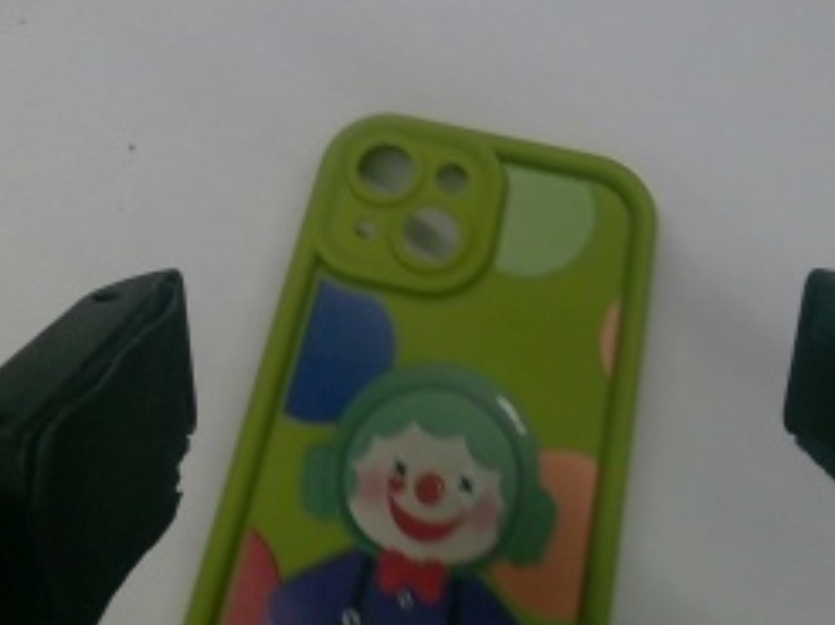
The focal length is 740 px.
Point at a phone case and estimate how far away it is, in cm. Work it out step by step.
Location: (415, 538)
Edge pixels: (254, 386), (628, 432)
Span in pixels = √((628 - 254)² + (432 - 386)²) = 377 px
Real span ≈ 7.5 cm
Distance from the camera = focal length · real span / span in pixels = 740 · 7.5 / 377 = 14.7 cm
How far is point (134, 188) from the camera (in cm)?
17.5
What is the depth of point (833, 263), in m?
0.172
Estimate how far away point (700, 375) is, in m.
0.162
